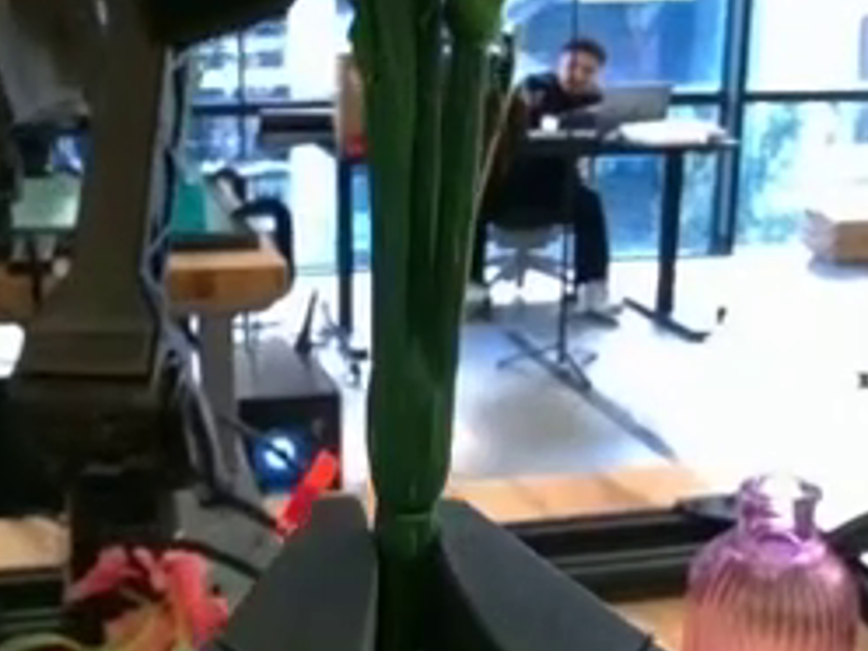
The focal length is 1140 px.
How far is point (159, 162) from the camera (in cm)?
55.7
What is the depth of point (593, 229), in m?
4.27
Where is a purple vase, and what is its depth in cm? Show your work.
Position in the image: (771, 603)
Edge pixels: (688, 597), (858, 619)
Apparent span = √((858 − 688)² + (619 − 597)²) = 171 px
Real span ≈ 5.9 cm
Distance = focal length × real span ÷ apparent span = 1140 × 5.9 ÷ 171 = 39.3 cm
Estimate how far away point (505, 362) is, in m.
3.92
